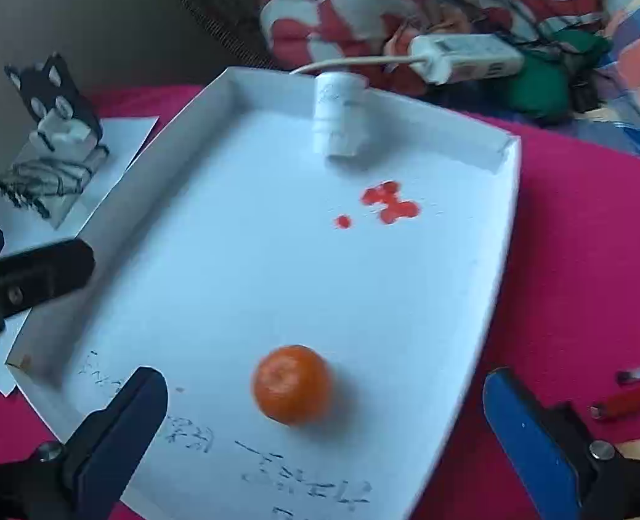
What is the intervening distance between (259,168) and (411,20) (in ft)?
0.787

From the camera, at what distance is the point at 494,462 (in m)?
0.172

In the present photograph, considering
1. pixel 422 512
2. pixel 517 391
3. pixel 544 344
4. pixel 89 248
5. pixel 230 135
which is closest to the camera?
pixel 517 391

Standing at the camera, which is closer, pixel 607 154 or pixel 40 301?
pixel 40 301

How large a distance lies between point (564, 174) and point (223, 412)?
309 millimetres

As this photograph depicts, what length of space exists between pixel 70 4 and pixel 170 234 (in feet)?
1.289

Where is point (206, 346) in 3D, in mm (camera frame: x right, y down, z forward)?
(-70, 53, 221)

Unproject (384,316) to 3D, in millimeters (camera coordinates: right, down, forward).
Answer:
(38, 33, 221)

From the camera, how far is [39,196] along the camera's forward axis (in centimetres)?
26.9

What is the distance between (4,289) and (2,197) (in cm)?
36.5

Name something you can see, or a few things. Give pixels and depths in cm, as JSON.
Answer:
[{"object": "orange fruit", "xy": [292, 392], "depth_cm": 17.8}, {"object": "white tray", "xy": [504, 237], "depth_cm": 19.3}, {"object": "white bottle", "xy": [338, 123], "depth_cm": 25.6}, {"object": "pink tabletop", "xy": [637, 274], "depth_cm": 21.0}]

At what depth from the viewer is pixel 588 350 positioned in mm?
193

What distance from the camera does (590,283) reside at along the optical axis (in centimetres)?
21.4

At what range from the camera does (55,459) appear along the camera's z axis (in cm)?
6.1

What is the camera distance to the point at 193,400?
205 mm

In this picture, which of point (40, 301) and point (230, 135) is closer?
point (40, 301)

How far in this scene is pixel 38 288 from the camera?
0.093m

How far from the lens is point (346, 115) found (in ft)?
0.839
